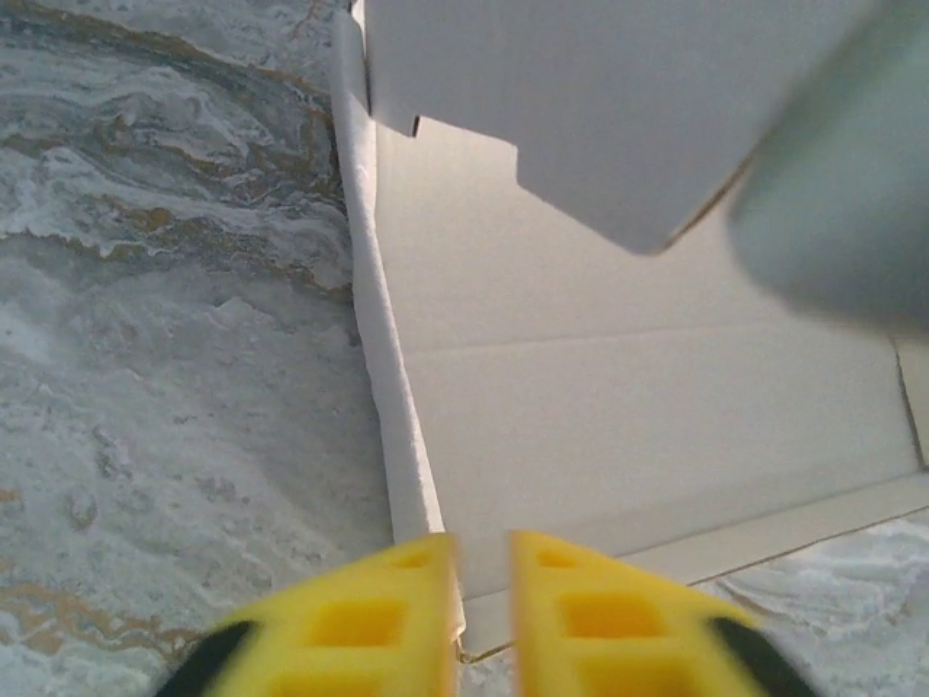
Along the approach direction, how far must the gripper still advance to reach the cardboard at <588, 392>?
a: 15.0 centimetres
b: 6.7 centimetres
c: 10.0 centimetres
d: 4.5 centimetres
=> b
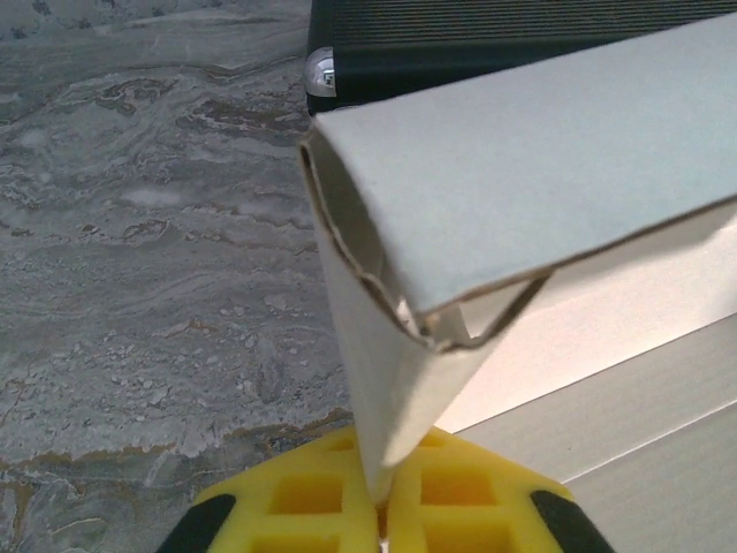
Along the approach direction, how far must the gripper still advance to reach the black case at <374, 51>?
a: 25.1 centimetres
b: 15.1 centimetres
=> b
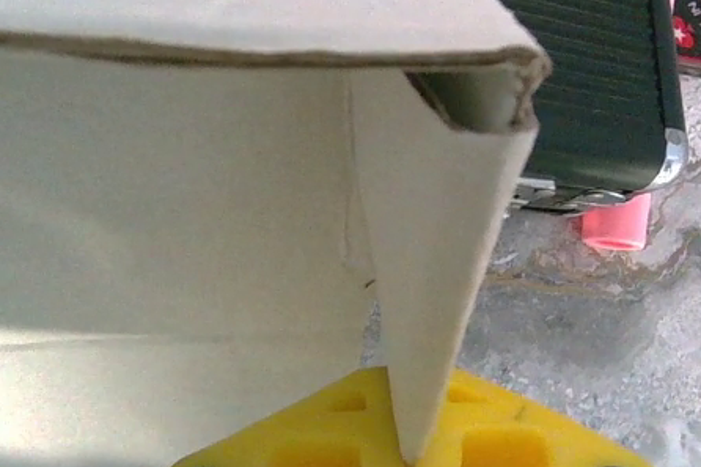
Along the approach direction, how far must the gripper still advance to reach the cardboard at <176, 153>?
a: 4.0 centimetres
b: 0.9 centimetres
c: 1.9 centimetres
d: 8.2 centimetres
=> a
